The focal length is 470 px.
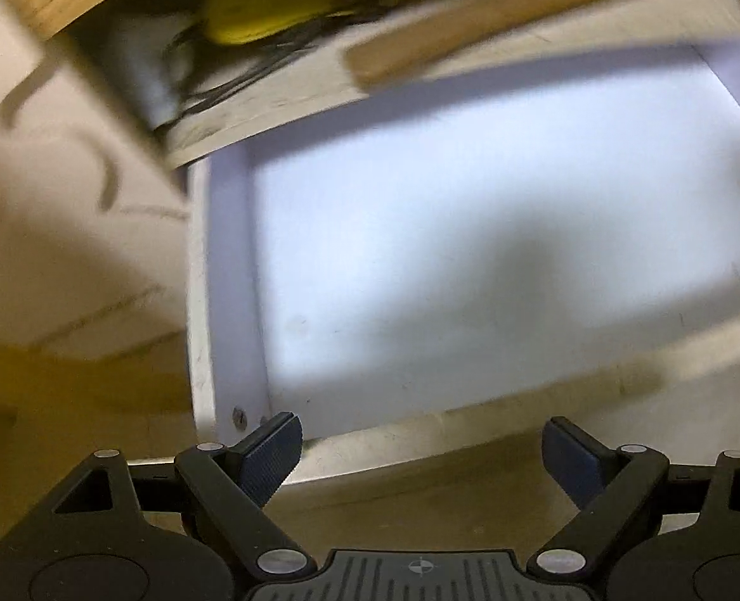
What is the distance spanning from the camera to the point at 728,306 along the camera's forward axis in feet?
0.742

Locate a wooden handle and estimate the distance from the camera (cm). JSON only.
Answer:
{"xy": [487, 26], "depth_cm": 22.1}

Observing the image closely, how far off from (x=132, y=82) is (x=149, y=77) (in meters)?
0.011

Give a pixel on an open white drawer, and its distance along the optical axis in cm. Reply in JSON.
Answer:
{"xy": [487, 240], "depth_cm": 28.3}

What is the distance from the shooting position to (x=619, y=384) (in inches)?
6.19

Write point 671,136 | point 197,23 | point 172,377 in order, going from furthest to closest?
point 172,377, point 671,136, point 197,23

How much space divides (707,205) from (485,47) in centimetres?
18.0

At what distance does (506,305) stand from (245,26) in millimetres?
225

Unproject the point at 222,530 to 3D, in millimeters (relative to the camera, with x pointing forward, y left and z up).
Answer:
(69, 25, -37)

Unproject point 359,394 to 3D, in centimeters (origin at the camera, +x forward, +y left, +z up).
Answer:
(26.7, 0.6, -5.4)

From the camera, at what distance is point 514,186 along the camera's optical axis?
29.3cm

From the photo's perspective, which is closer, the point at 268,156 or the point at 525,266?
the point at 525,266

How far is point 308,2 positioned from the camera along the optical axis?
0.238 m

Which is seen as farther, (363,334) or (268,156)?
(268,156)

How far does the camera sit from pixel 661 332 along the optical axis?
0.768 ft

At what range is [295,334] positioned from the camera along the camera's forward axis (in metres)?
0.291

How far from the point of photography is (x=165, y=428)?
0.410 m

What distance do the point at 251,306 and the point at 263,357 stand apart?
0.108ft

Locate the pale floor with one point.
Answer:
[676, 444]

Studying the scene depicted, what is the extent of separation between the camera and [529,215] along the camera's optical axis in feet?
0.926
